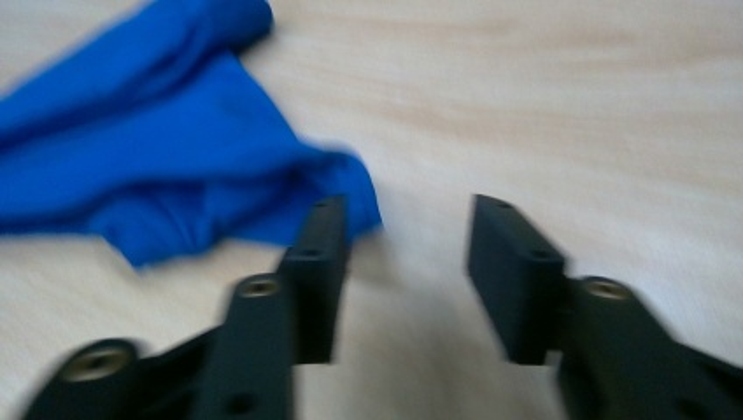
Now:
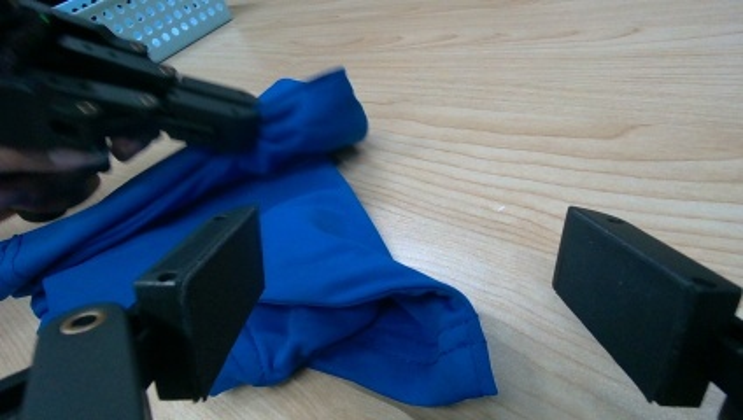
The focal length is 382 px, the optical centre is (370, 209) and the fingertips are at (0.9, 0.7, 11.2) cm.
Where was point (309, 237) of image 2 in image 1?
[217, 123]
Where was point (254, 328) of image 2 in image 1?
[174, 207]
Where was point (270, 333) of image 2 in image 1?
[189, 210]
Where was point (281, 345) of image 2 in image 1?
[200, 219]
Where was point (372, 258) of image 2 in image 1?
[278, 135]
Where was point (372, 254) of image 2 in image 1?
[278, 132]
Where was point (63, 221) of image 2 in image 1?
out of view
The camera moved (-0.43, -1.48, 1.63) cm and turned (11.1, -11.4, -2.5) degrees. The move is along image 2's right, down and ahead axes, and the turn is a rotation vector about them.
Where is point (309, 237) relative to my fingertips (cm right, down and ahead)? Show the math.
Match in image 1: (217, 123)
Lens distortion: small
With the camera's turn undone = (217, 123) rotated by (-11.1, 11.4, 2.5) degrees = (304, 197)
Disparity in y = 197 - 237 = -40 px
Pixels from centre = 197 - 209 = -12 px
Depth = (focal length * move down - pixels from centre * move ahead) / disparity = (382 * (-1.48) - (-12) * 1.63) / (-40) = (-565.36 - (-19.56)) / (-40) = -545.8 / (-40) = 13.6 cm
Right of the camera = (x - centre x) * depth / focal length = (309 - 370) * 13.6 / 382 = -2.2 cm
Down from the camera = (y - centre y) * depth / focal length = (237 - 209) * 13.6 / 382 = 1.0 cm
Offset = (right, down, depth) - fingertips = (-2.2, 1.0, 13.6) - (0.9, 0.7, 11.2) = (-3.1, 0.3, 2.4) cm
Between the fingers? no
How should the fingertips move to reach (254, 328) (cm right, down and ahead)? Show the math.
Match in image 1: (174, 207)
Lens distortion: small
With the camera's turn undone = (174, 207) rotated by (-11.1, 11.4, 2.5) degrees = (259, 273)
Disparity in y = 273 - 328 = -55 px
Pixels from centre = 273 - 209 = 64 px
Depth = (focal length * move down - pixels from centre * move ahead) / disparity = (382 * (-1.48) - 64 * 1.63) / (-55) = (-565.36 - 104.32) / (-55) = -669.68 / (-55) = 12.2 cm
Right of the camera = (x - centre x) * depth / focal length = (254 - 370) * 12.2 / 382 = -3.7 cm
Down from the camera = (y - centre y) * depth / focal length = (328 - 209) * 12.2 / 382 = 3.8 cm
Offset = (right, down, depth) - fingertips = (-3.7, 3.8, 12.2) - (0.9, 0.7, 11.2) = (-4.6, 3.1, 1.0) cm
Between the fingers? no
